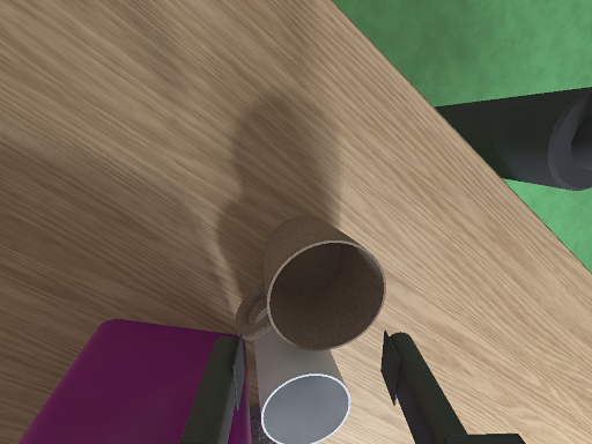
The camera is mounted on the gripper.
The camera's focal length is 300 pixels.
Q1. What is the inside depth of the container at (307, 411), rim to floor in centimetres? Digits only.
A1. 8.3

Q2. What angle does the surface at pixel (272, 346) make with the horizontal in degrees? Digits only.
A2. 90

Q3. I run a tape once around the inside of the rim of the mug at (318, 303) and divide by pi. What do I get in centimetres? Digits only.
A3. 7.4

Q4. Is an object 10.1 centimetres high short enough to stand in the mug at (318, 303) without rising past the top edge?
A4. no

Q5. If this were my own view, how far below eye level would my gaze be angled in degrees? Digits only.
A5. 70

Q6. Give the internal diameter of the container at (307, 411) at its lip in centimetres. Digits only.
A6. 5.7

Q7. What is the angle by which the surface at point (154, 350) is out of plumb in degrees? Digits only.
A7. 0

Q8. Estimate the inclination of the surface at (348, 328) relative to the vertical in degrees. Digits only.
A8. 2

